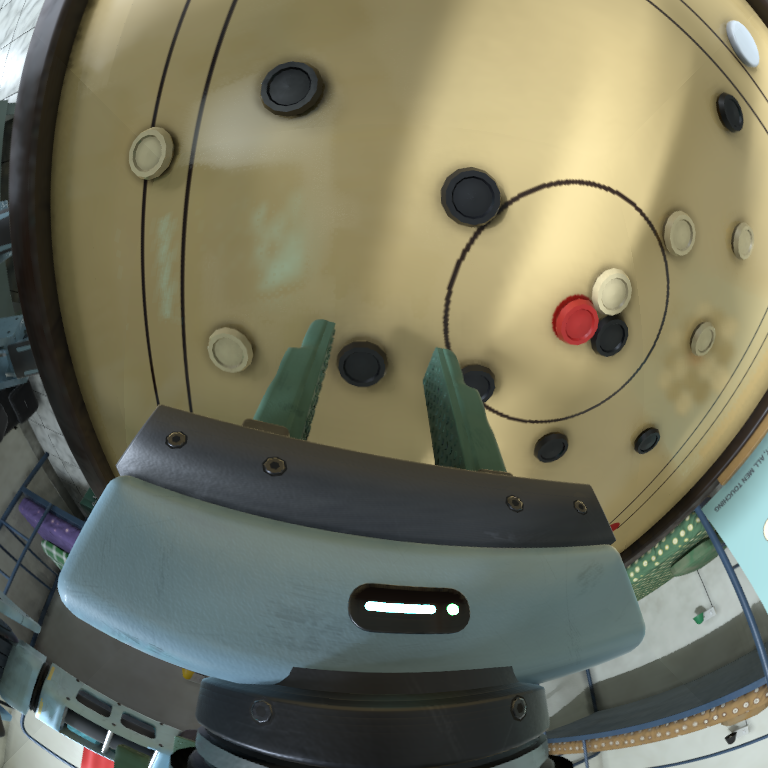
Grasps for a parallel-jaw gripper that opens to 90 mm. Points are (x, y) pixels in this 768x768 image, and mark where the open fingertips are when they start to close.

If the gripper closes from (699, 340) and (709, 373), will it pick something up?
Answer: No

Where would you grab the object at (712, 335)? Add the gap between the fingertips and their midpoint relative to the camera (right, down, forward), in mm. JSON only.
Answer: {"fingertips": [[685, 363], [714, 310]], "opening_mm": 52, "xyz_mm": [258, -38, 180]}

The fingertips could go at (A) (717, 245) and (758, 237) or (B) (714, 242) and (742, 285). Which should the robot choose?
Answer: A

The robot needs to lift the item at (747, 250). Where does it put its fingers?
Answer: [[734, 269], [744, 209]]

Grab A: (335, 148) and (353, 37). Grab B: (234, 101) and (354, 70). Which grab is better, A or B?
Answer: B

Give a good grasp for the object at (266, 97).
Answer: [[254, 127], [336, 56]]

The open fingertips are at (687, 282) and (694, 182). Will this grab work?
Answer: No

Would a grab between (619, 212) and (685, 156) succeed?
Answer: No

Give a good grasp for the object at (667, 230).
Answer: [[667, 269], [681, 195]]

